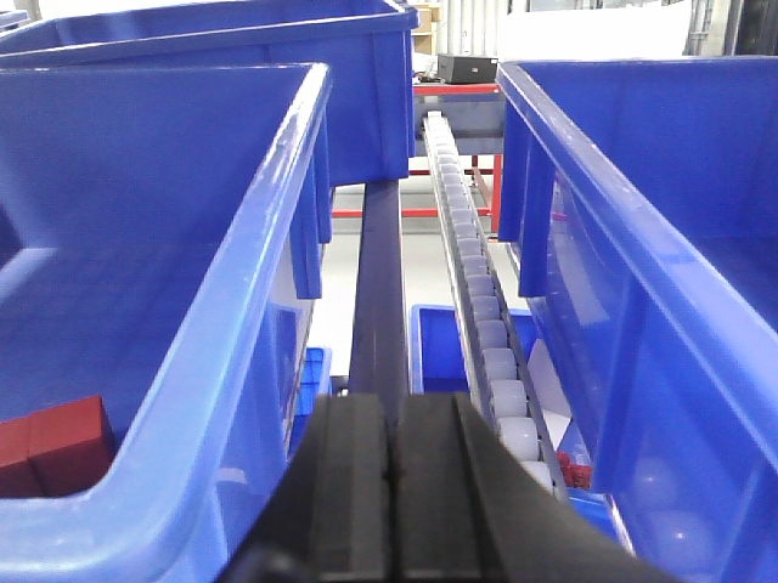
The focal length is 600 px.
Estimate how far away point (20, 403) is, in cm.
38.8
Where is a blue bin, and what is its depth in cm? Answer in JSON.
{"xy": [231, 317], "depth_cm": 16.9}
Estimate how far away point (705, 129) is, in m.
0.54
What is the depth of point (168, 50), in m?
0.55
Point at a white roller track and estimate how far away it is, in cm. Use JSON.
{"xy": [480, 317], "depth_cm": 50.7}
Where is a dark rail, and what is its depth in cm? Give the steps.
Location: (379, 292)
Endpoints: (355, 301), (404, 301)
Apparent span = 404 - 355 = 49 px
Physical span: about 3.9 cm
Distance from the camera = focal length * physical span / apparent span = 600 * 3.9 / 49 = 47.8 cm
